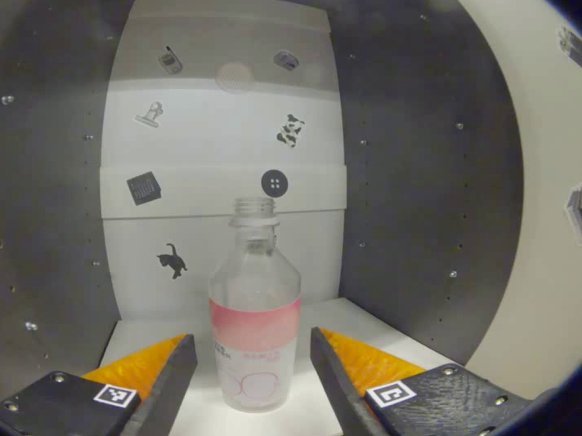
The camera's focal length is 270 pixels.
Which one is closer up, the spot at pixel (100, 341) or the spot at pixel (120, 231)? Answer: spot at pixel (100, 341)
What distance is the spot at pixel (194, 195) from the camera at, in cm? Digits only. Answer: 14.0
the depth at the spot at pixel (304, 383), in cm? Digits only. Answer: 9.8
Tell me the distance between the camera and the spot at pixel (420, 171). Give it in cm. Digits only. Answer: 11.9
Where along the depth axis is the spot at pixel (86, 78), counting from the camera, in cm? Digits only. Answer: 7.6
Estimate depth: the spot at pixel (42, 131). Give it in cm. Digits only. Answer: 5.3
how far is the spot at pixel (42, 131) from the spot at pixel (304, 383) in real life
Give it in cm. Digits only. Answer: 15.6
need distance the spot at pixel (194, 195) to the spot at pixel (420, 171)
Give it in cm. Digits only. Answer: 12.3
